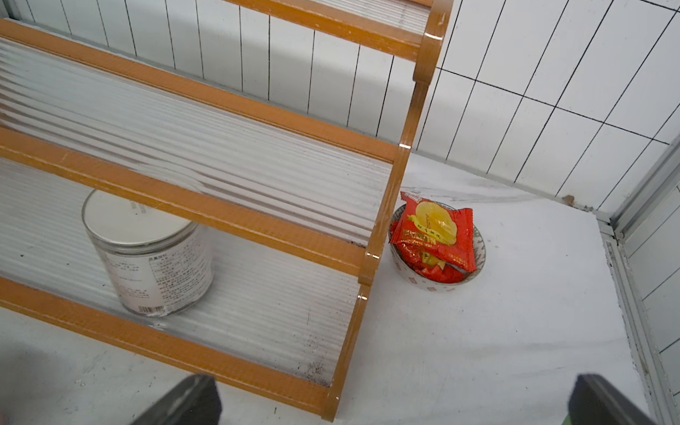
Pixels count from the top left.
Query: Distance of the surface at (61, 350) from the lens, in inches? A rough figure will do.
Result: 15
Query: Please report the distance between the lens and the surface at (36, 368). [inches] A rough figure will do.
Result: 14
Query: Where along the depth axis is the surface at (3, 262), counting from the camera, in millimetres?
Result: 420
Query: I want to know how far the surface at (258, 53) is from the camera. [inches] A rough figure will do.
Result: 26
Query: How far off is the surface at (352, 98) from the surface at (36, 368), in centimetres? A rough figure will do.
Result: 50
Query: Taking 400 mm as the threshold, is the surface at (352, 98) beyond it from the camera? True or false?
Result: True
